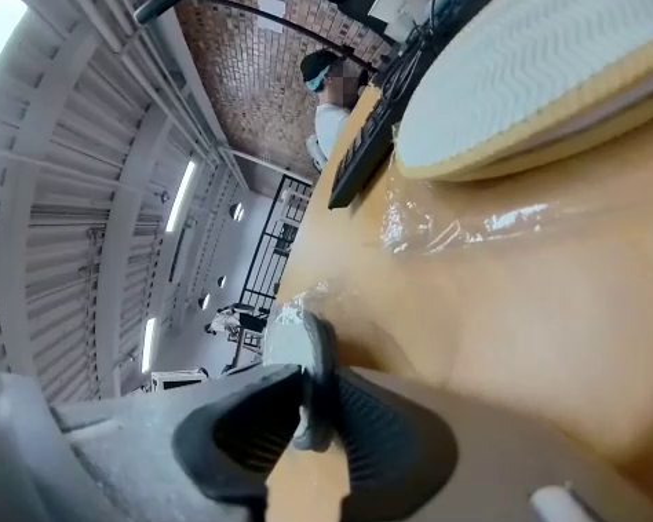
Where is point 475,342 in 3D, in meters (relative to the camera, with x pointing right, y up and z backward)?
(0.061, -0.032, -0.071)

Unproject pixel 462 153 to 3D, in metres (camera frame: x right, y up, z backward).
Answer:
(0.058, 0.046, -0.075)

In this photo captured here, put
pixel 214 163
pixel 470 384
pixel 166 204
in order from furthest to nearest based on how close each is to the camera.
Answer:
pixel 214 163, pixel 166 204, pixel 470 384

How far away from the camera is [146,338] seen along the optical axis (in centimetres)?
280.8

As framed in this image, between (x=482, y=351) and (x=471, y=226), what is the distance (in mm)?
59

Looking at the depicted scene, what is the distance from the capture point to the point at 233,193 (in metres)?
4.775

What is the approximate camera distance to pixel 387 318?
0.129 meters

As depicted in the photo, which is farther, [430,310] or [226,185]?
[226,185]

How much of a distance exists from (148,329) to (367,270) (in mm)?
4255

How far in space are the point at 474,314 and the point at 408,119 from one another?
12.5cm

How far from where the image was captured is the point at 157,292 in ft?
12.453

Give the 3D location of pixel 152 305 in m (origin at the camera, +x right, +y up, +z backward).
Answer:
(-3.874, -0.969, -3.753)

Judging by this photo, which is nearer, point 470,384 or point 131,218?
point 470,384

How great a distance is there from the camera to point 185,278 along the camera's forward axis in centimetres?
460.1

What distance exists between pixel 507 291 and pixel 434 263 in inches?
1.74

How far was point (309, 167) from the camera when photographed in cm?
402.2

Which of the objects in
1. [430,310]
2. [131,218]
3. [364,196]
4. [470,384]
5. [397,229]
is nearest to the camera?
[470,384]

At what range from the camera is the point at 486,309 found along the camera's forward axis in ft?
0.236

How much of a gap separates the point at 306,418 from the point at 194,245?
5595 millimetres

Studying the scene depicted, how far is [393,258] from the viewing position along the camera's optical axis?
14.5cm

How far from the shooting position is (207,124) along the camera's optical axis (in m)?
3.203

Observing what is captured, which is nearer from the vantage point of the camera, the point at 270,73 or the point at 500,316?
the point at 500,316

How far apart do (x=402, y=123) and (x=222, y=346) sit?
537.0 cm
